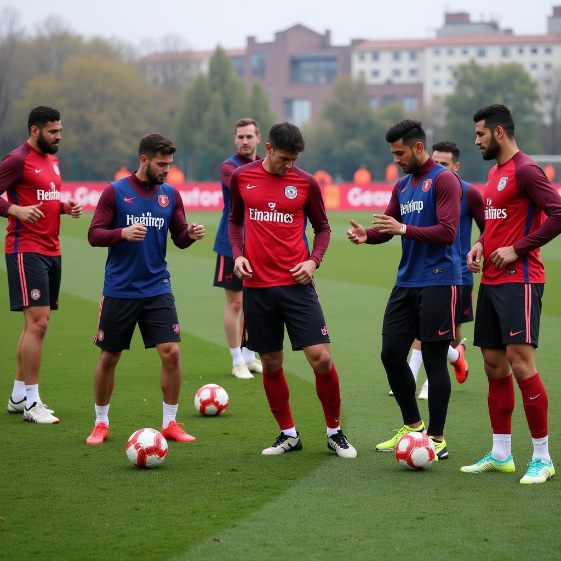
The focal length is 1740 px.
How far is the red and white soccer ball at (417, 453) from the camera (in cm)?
1116.4
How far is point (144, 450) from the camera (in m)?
11.30
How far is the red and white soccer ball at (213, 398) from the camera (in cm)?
1428.9
